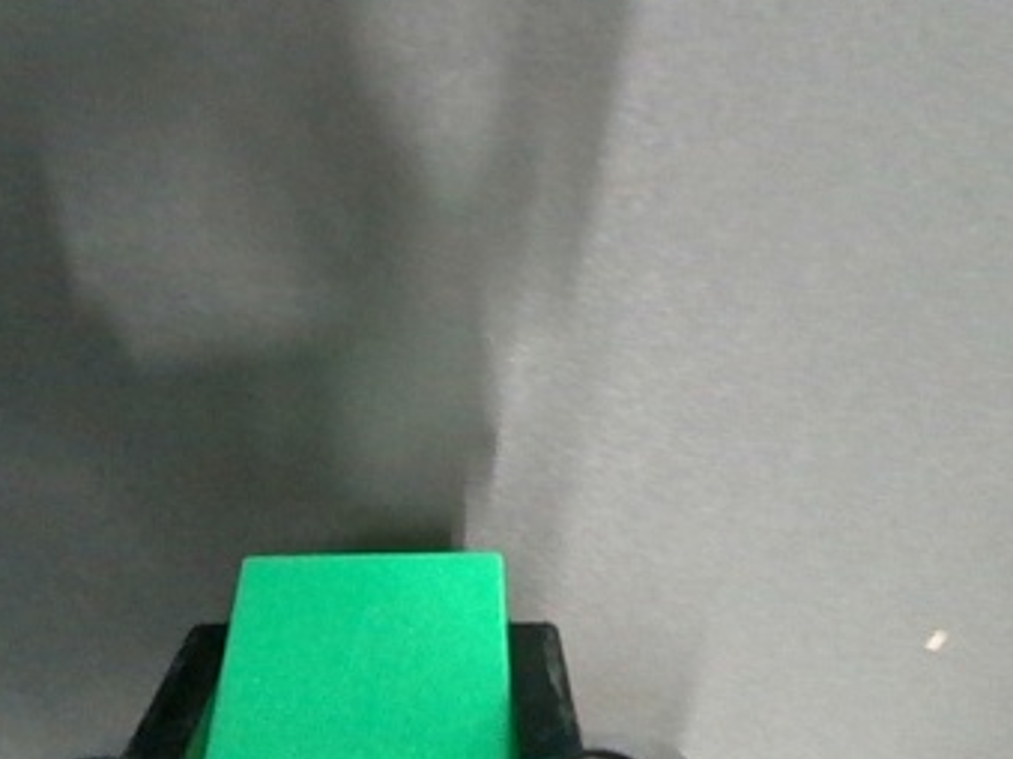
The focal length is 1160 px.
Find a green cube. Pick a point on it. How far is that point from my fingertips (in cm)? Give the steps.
Where the fingertips would meet: pixel (375, 740), depth ~ 16.4 cm
Green cube: pixel (363, 724), depth ~ 12.8 cm
Forward = object depth - fingertip depth = 12.8 - 16.4 = -3.6 cm
Right of the fingertips ~ 0.1 cm
Down from the fingertips ~ -1.5 cm
Distance = sqrt(forward**2 + right**2 + down**2) = sqrt((-3.6)**2 + 0.1**2 + (-1.5)**2) = 3.9 cm
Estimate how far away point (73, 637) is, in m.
0.183
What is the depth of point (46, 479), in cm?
16.7
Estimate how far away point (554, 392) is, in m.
0.169
